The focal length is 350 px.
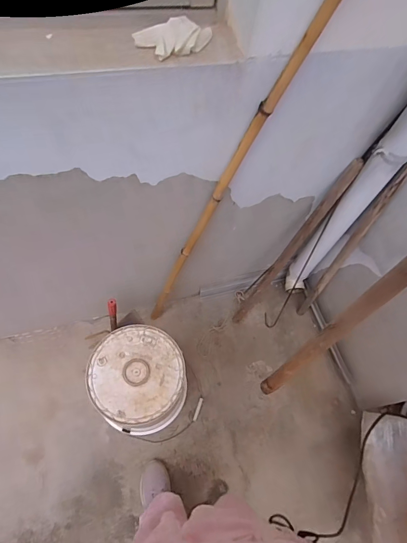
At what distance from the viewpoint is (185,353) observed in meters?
1.363

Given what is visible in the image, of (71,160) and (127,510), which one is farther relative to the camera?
(127,510)

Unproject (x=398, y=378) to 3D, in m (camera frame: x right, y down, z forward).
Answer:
(0.650, 0.356, 1.153)

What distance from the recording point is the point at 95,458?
1.160 m

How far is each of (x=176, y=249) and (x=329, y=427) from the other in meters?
0.897

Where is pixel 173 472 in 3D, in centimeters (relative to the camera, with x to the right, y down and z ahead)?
(-10.2, 68.4, 117.4)

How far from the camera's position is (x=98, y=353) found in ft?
3.073

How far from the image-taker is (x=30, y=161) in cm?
63.1

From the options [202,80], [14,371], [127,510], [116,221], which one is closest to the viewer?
[202,80]

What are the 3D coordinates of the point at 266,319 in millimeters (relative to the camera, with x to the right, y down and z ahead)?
(260, 198, 1429)

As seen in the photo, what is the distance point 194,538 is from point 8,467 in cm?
102.0

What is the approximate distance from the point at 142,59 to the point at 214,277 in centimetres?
93.2

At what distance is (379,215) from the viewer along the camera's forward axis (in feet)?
3.289

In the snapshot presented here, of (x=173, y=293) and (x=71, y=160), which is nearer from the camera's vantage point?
(x=71, y=160)

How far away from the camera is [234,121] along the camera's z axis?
709 mm

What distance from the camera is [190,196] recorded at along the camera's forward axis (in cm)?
84.9

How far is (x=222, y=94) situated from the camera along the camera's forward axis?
24.75 inches

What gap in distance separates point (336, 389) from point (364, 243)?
604 millimetres

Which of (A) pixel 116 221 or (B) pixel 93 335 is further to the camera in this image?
(B) pixel 93 335

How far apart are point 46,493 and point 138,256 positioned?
832mm

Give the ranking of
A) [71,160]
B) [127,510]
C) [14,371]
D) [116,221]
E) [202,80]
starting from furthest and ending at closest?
[14,371], [127,510], [116,221], [71,160], [202,80]

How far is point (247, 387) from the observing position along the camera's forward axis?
4.296 ft

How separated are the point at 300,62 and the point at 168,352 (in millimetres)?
741
